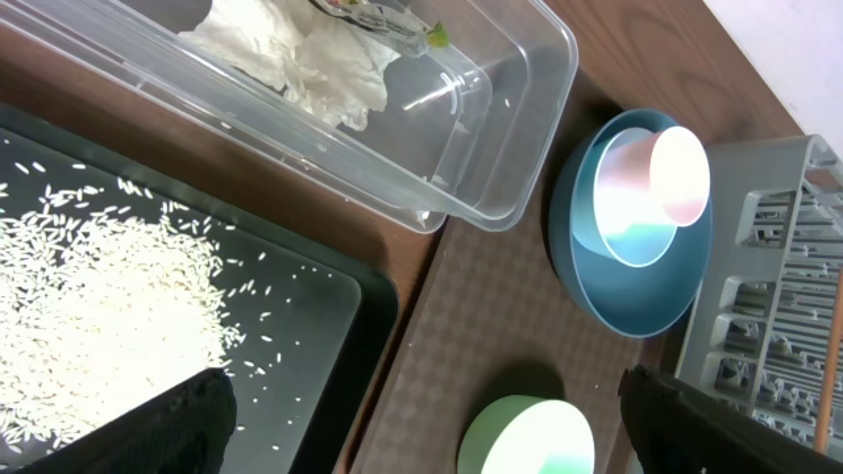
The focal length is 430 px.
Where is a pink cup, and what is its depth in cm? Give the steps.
Location: (653, 179)
Opposite edges: (596, 179), (709, 175)
Apparent size = √((709 - 596)² + (179 - 175)²) = 113 px
Physical size ≈ 8.9 cm
Depth = focal length · physical size / apparent size = 430 · 8.9 / 113 = 33.9 cm
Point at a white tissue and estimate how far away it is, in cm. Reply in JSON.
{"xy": [297, 48], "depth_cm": 23.7}
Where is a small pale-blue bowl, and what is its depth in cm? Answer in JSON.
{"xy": [636, 298], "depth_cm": 41.2}
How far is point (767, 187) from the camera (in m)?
0.435
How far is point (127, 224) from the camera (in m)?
0.232
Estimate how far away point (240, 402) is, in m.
0.264
